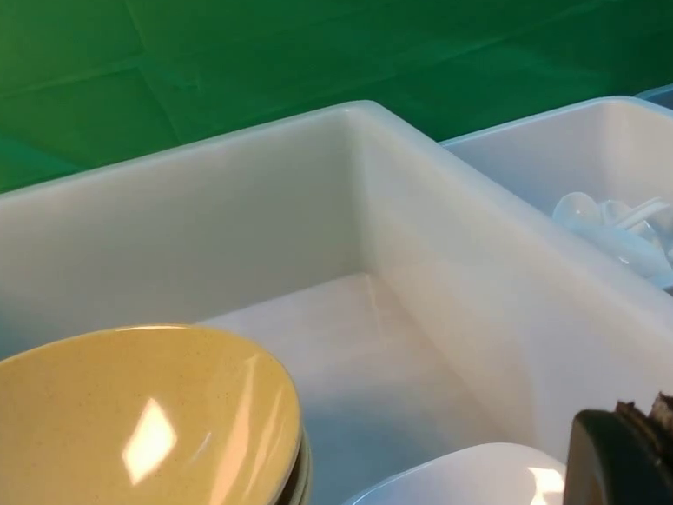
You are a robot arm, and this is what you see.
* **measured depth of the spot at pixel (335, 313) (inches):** 25.3
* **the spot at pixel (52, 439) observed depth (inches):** 16.9
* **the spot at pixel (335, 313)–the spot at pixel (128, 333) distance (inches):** 9.1
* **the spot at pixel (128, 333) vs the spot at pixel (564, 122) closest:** spot at pixel (128, 333)
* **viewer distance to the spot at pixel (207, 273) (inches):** 25.7
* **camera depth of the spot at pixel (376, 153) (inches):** 24.0
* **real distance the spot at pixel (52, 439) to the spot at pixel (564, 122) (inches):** 19.4
